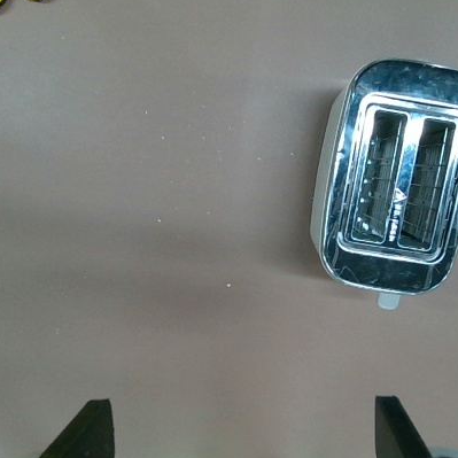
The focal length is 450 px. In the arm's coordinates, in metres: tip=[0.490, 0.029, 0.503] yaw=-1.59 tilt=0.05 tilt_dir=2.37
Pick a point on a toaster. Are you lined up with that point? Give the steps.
Toaster: at (402, 191)
Going straight down, the gripper lands at: (275, 231)
Gap right in the picture ≈ 0.141 m
Gap up in the picture ≈ 0.066 m
Picture right, in the arm's axes = (cos(yaw), sin(yaw)) = (cos(-1.59), sin(-1.59)) = (-0.019, -1.000)
Picture up, in the arm's axes = (-sin(yaw), cos(yaw)) = (1.000, -0.019)
Move = gap right × picture right + gap up × picture up = 0.141 × (-0.019, -1.000) + 0.066 × (1.000, -0.019) = (0.063, -0.142) m
Goal = tip + move = (0.490, 0.029) + (0.063, -0.142) = (0.553, -0.113) m
Distance to move = √(0.063² + (-0.142)²) = 0.155 m
Lined up (within 0.02 m)? 0.155 ≥ 0.02, so no
